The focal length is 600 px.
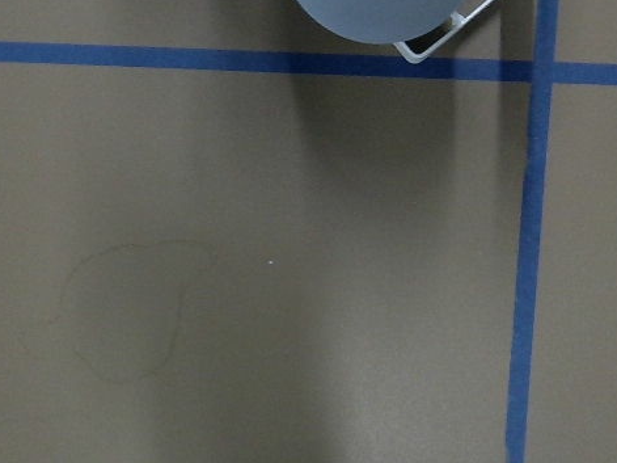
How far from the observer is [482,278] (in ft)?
0.977

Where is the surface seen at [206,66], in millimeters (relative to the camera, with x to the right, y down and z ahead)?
(-50, -81, 294)

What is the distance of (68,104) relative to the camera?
30.0 centimetres

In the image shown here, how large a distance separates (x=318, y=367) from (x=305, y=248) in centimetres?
6.1

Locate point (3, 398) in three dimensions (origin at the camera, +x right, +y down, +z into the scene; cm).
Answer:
(-15.8, 8.6, 32.0)

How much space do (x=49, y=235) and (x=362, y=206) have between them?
158 millimetres

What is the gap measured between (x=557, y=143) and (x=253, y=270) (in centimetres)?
16.1

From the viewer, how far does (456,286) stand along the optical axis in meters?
0.299

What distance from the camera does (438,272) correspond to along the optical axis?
299 mm

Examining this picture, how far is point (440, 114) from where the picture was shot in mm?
290

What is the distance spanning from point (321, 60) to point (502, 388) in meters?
0.185

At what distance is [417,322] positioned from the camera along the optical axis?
30.3cm

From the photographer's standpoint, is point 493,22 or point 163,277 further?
point 163,277

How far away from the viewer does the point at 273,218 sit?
301 mm

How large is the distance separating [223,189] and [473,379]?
0.514 ft

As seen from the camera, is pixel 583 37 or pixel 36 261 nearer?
pixel 583 37

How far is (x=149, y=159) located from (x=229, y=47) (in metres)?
0.068

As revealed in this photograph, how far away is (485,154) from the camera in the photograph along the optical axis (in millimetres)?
291

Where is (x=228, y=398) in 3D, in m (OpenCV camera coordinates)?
(-0.040, 0.084, 0.313)

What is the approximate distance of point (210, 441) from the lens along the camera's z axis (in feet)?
1.037
